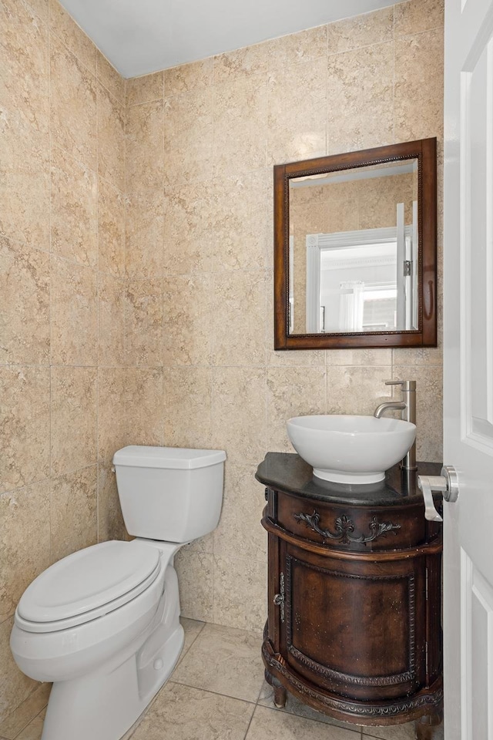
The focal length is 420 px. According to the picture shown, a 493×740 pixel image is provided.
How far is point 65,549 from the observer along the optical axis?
159cm

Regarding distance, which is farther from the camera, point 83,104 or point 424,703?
point 83,104

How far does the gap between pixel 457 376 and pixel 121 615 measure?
1.13 meters

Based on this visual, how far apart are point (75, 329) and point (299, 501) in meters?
1.09

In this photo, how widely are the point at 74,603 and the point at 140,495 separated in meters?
0.57

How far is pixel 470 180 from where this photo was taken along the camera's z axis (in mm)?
595

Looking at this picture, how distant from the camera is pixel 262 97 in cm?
175

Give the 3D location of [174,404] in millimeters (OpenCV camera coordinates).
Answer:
(-327, 156, 1894)

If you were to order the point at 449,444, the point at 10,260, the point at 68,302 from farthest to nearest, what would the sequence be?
the point at 68,302 → the point at 10,260 → the point at 449,444

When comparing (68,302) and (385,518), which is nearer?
(385,518)

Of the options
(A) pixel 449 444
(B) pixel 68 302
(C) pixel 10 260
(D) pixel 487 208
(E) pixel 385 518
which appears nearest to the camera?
(D) pixel 487 208

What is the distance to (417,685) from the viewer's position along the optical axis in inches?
46.5

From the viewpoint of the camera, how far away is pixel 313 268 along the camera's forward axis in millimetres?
1675

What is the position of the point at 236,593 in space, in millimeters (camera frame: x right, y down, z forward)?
(-42, 965, 1804)

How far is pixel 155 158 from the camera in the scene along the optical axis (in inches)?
76.4

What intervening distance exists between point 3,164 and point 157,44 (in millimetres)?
925

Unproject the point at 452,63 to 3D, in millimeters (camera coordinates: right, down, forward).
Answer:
(332, -493, 672)

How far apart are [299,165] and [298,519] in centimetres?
134

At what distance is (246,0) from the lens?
1.54 metres

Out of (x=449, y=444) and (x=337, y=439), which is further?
(x=337, y=439)

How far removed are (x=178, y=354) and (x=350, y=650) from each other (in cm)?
127

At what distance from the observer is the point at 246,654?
165 centimetres

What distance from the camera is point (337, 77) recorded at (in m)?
1.64
